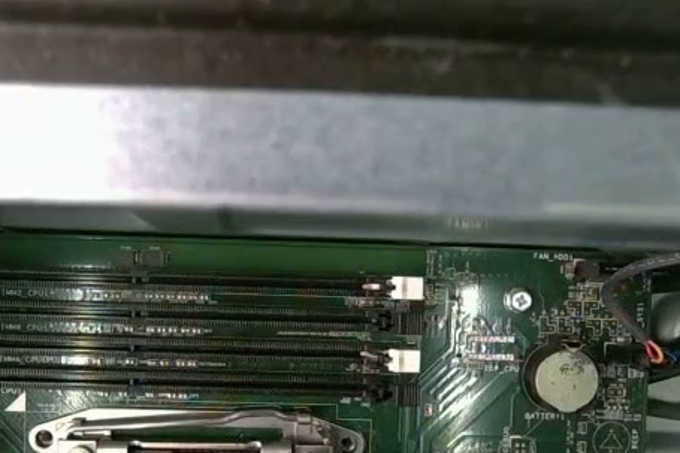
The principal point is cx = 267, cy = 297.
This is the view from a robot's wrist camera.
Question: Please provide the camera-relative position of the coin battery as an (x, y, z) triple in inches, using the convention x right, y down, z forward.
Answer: (3.6, 1.0, 7.1)

